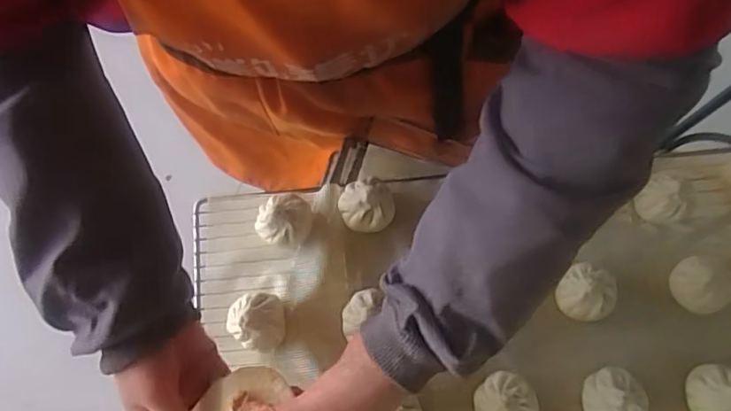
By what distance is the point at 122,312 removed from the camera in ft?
1.294

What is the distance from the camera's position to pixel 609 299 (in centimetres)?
52.7

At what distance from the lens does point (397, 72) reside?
1.571 ft

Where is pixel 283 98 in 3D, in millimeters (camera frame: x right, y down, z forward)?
(-72, -94, 507)

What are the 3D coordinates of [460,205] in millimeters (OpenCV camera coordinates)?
(58, 0, 353)

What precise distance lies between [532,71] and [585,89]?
3.9 centimetres

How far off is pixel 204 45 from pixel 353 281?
0.923ft

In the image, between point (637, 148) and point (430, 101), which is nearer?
point (637, 148)

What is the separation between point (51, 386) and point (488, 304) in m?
1.568

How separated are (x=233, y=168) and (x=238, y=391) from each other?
0.466 m

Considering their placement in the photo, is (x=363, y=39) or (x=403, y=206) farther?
(x=403, y=206)

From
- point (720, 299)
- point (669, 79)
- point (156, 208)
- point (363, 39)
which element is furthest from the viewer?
point (720, 299)

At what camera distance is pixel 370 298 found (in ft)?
1.727

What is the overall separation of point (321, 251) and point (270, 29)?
290 millimetres

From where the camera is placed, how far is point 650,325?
1.881 ft

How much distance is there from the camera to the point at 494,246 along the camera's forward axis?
1.109ft

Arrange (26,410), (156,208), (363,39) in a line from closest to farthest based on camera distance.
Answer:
(363,39), (156,208), (26,410)

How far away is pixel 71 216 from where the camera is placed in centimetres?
38.8

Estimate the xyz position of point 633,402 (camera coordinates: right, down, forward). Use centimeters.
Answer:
(23.2, 17.1, 49.9)

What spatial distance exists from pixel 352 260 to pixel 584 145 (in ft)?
0.968

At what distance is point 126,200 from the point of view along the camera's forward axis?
41.1cm

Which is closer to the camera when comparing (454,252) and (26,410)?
(454,252)

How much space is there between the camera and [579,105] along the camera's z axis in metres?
0.318
